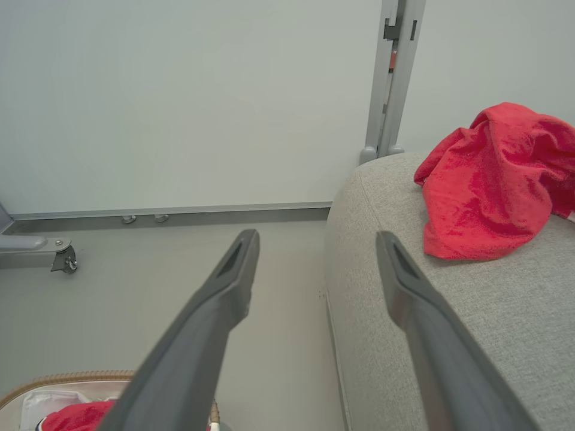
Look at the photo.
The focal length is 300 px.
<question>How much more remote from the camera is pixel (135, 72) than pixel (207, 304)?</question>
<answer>about 51.7 centimetres</answer>
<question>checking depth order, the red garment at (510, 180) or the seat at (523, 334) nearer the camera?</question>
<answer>the seat</answer>
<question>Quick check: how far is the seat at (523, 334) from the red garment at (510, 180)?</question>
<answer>about 11.8 centimetres</answer>
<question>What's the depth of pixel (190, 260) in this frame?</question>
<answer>about 74.6 centimetres</answer>
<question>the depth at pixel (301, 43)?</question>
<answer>about 56.7 centimetres</answer>
